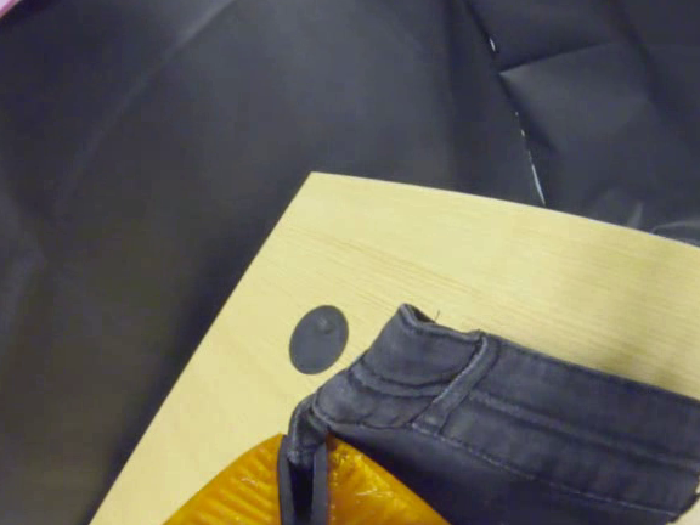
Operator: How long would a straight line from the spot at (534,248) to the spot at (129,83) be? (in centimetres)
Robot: 36.5 cm
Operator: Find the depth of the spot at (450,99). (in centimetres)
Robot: 49.3 cm
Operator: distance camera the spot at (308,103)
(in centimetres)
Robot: 39.5 cm
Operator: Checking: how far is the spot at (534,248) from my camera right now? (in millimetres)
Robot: 201 mm
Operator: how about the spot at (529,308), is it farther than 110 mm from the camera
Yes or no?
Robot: yes
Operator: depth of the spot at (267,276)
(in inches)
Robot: 13.8 in
